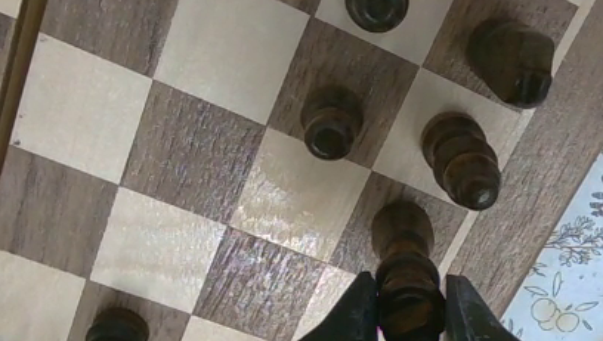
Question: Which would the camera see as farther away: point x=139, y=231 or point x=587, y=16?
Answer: point x=139, y=231

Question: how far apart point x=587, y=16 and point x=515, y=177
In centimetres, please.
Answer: 4.6 cm

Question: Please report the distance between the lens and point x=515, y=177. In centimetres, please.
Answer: 17.0 cm

